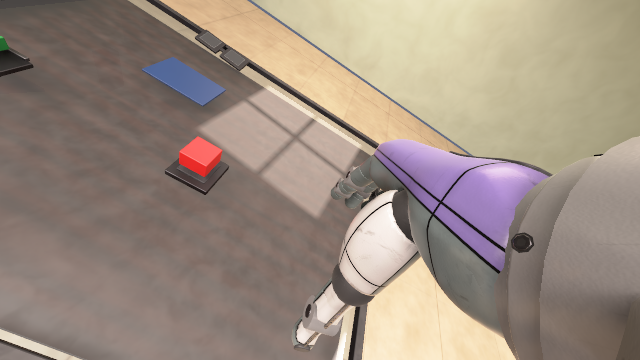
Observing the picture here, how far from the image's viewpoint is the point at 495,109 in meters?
3.449

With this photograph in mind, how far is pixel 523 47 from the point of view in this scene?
2.893 metres

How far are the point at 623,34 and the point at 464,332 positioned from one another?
3816mm

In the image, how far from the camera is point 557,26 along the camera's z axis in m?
2.688

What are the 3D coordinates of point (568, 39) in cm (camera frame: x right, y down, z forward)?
(301.8, -170.6, 273.7)

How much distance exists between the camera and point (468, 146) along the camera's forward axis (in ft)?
12.942

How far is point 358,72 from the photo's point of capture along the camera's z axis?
3614mm

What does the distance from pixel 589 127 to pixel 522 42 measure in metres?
1.724

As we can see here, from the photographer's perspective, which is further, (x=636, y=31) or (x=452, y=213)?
(x=636, y=31)

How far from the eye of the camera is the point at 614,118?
10.283ft

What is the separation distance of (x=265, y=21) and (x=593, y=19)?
3.947m

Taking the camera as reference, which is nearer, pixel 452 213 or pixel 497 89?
pixel 452 213

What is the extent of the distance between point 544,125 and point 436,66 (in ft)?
6.246

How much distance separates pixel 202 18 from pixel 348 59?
203.8cm

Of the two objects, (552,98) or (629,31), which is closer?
(629,31)

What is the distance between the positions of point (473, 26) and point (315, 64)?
2074mm

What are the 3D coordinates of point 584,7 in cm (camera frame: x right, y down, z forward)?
(297.4, -194.0, 253.4)

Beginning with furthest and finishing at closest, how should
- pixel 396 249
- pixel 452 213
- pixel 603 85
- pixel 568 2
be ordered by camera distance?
pixel 603 85 → pixel 568 2 → pixel 396 249 → pixel 452 213

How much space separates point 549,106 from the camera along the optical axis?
3.241m

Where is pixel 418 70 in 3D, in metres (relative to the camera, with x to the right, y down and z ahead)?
(1.475, -1.640, 3.374)

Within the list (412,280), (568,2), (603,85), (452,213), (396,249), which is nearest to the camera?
(452,213)

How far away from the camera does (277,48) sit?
9.365 feet

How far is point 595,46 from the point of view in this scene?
2716 mm
